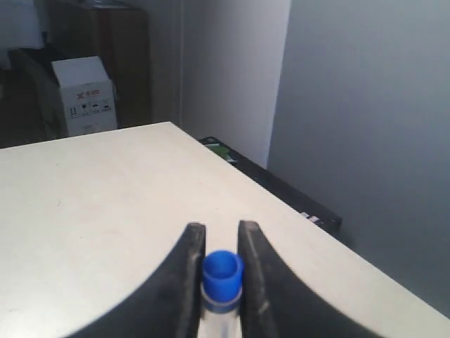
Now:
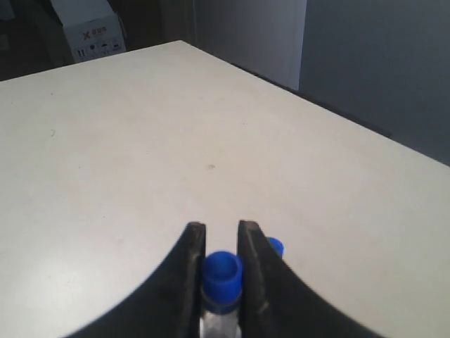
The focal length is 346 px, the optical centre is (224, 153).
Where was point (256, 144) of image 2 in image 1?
[225, 227]
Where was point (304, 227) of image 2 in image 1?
hidden
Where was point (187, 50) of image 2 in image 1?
[174, 132]
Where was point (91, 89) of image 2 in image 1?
[91, 163]
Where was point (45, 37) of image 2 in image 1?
[39, 92]
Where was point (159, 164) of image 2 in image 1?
[146, 239]
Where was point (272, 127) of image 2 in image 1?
[239, 213]
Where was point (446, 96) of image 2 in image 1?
[382, 193]
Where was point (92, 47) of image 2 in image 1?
[84, 106]
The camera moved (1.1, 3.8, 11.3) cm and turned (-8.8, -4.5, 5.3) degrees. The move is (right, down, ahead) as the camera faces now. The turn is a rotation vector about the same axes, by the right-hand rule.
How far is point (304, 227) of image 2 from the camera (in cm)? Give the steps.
Match in image 1: hidden, so can't triangulate
Estimated depth ~ 29.6 cm
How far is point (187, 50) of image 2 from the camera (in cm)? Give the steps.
Match in image 1: (174, 132)
Lens distortion: small
With the camera's turn undone = (174, 132) rotated by (8.8, 4.5, -5.3) degrees = (197, 82)
Disparity in y = 82 - 50 = 32 px
Pixels from centre = 82 - 153 = -71 px
Depth = (focal length * move down - pixels from centre * move ahead) / disparity = (346 * 3.8 - (-71) * 11.3) / 32 = (1314.8 - (-802.3)) / 32 = 2117.1 / 32 = 66.2 cm
